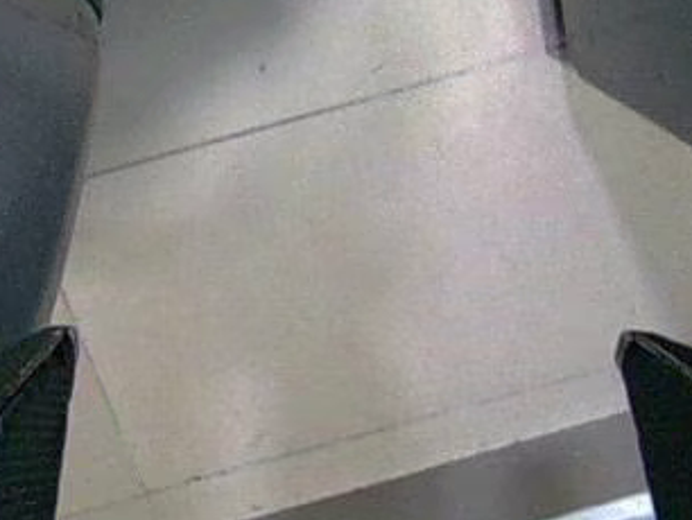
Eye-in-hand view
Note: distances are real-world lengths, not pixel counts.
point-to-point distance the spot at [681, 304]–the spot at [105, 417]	18.8 in
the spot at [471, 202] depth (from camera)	27.7 in
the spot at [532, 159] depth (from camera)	27.2 in
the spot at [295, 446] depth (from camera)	30.9 in
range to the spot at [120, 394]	29.2 in
